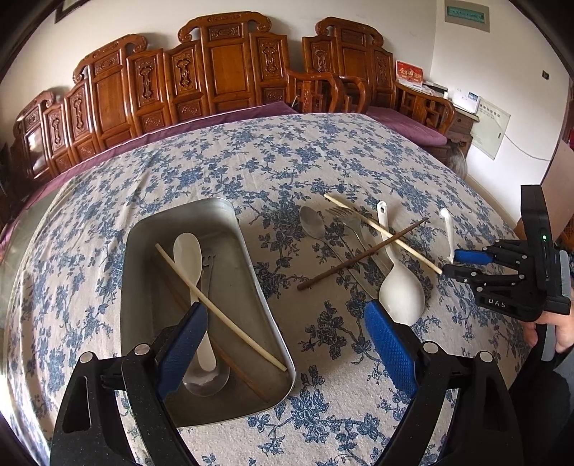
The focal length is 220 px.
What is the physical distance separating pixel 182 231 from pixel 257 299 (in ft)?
0.392

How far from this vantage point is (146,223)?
0.210 meters

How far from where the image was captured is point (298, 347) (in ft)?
0.586

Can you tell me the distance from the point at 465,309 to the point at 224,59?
4.533 feet

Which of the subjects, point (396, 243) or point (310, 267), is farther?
point (396, 243)

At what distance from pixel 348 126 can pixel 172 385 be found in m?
0.657

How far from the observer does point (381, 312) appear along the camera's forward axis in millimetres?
98

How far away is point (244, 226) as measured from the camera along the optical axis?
0.906 ft

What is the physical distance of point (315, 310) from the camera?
202mm

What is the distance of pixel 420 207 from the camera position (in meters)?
0.311

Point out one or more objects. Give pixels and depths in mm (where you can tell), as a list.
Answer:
- metal tray [250,286]
- large round table [287,151]: 419 mm
- red card [409,73]: 1104 mm
- side cabinet [462,121]

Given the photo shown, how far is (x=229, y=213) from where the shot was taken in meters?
0.230

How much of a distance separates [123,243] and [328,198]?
30.7 cm

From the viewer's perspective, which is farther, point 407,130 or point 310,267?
point 407,130

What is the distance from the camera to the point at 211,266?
230mm

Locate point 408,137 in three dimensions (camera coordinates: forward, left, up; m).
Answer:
(0.833, -0.568, 0.498)

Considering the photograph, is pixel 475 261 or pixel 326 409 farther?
pixel 475 261

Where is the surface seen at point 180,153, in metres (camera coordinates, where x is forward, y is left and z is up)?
(0.433, 0.243, 0.208)
